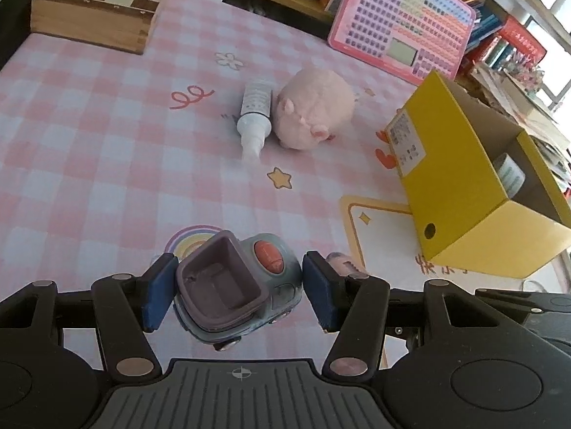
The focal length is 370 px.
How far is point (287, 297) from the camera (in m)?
0.136
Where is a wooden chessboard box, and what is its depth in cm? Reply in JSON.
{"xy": [100, 3], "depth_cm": 35.4}
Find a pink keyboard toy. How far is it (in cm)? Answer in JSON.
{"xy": [400, 29], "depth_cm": 62.4}
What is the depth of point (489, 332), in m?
0.061
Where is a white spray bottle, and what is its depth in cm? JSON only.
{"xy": [254, 115], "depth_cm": 34.9}
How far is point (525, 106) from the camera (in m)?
0.632
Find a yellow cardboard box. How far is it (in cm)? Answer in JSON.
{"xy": [461, 181], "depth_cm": 33.1}
